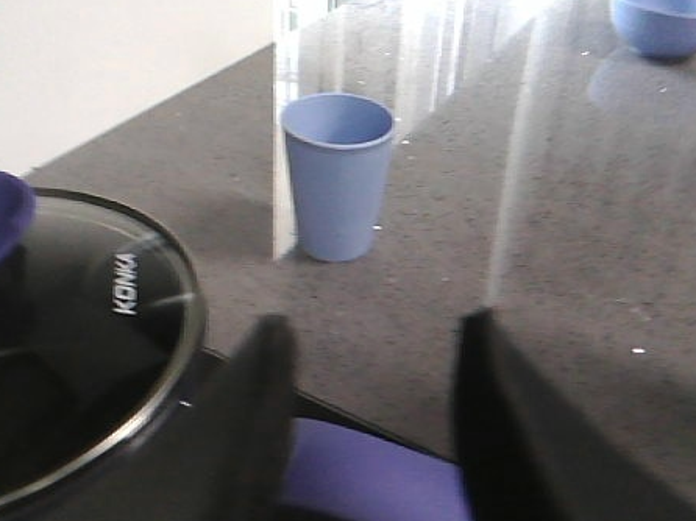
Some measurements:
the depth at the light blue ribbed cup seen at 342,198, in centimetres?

54 cm

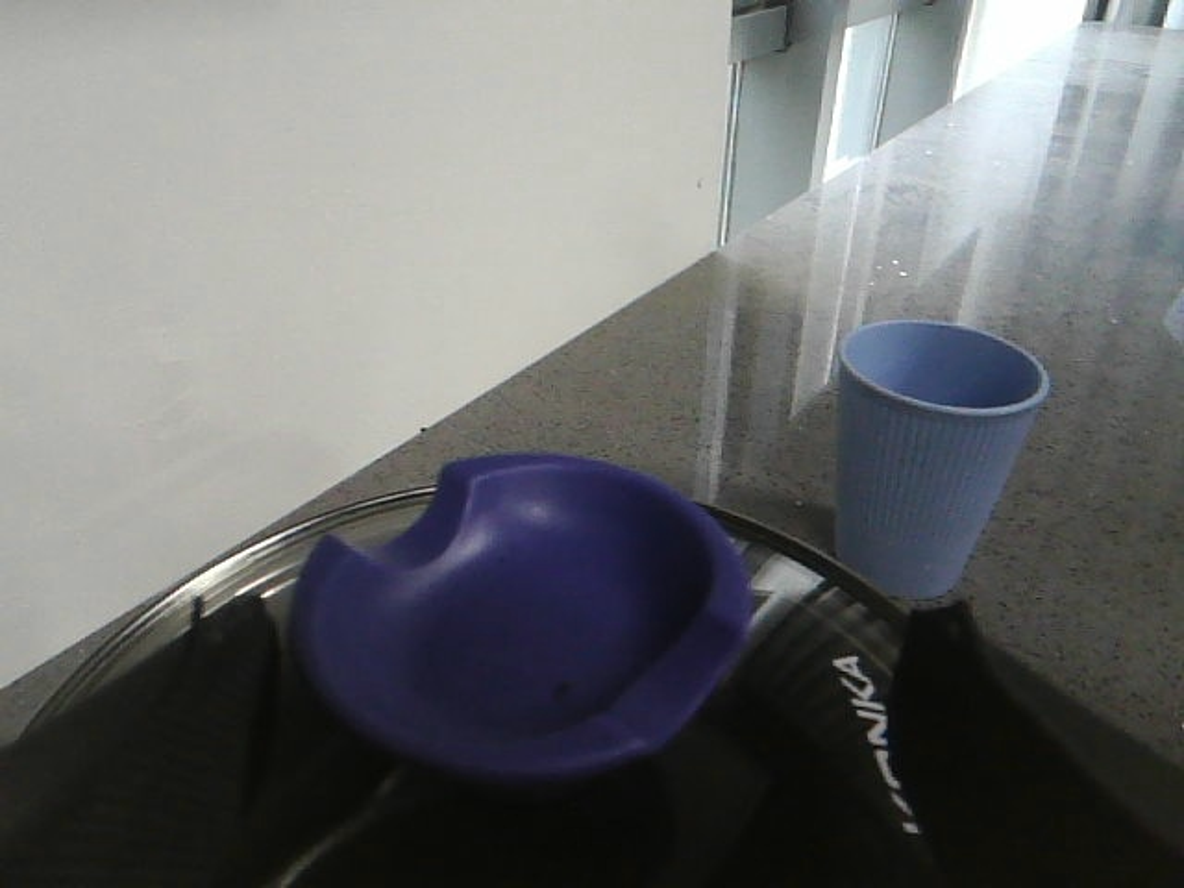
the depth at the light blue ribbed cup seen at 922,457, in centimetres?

38 cm

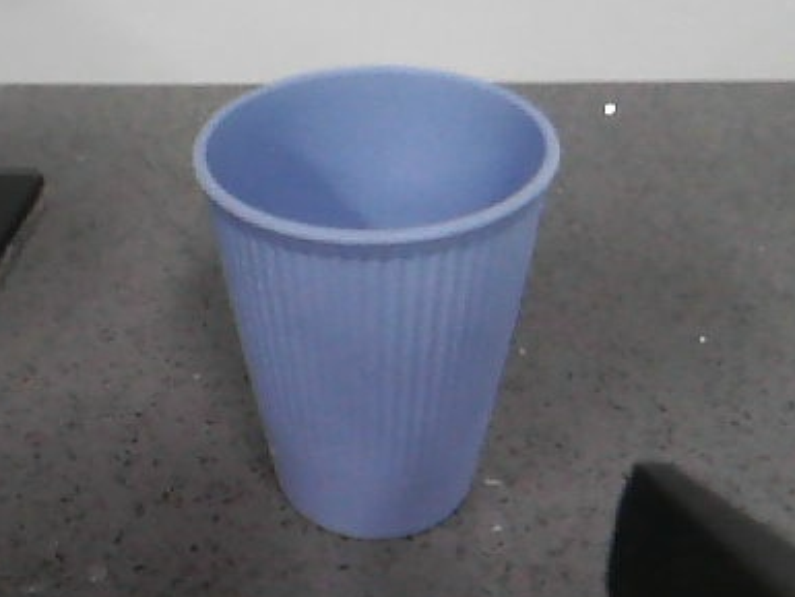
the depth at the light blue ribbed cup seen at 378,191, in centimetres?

28 cm

